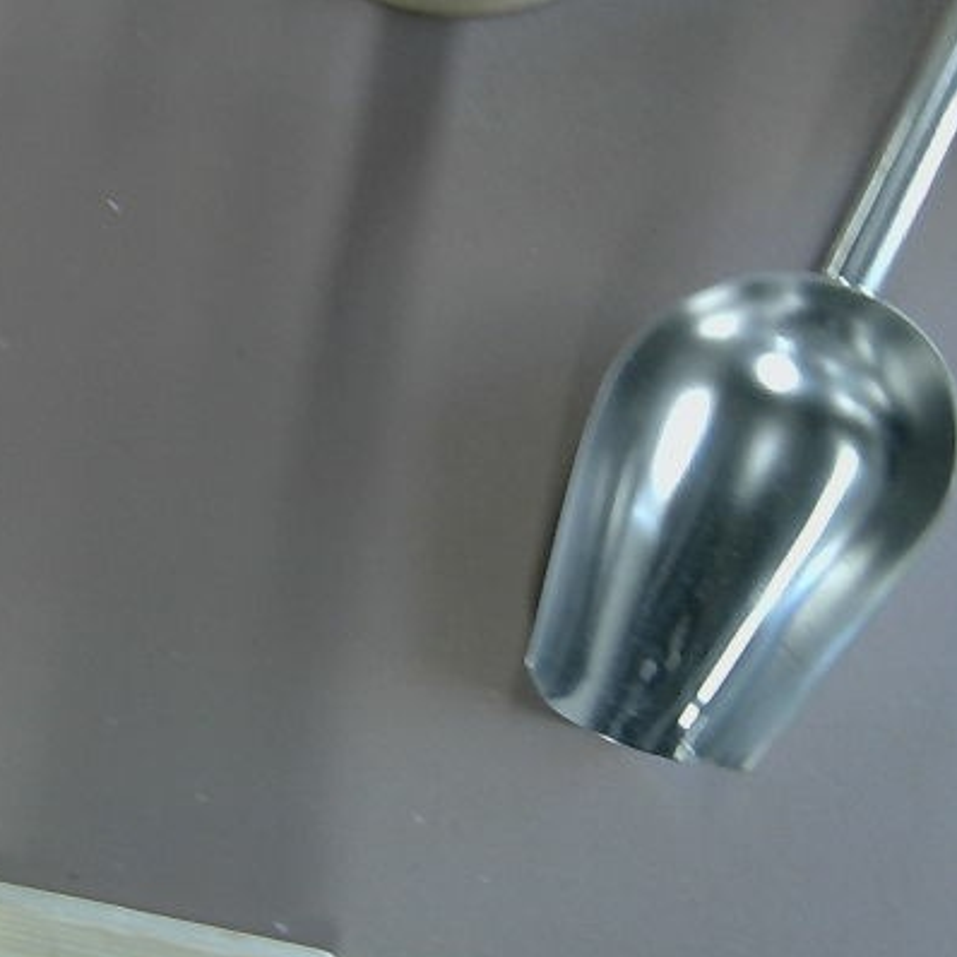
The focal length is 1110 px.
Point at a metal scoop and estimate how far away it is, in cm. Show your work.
Position in the image: (765, 470)
Opposite edges: (709, 291), (956, 448)
Apparent span = sqrt((956 - 709)**2 + (448 - 291)**2) = 293 px
Actual span ~ 7.7 cm
Depth = focal length * actual span / apparent span = 1110 * 7.7 / 293 = 29.2 cm
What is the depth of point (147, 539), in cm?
34.9
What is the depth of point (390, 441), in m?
0.348
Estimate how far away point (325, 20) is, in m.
0.359
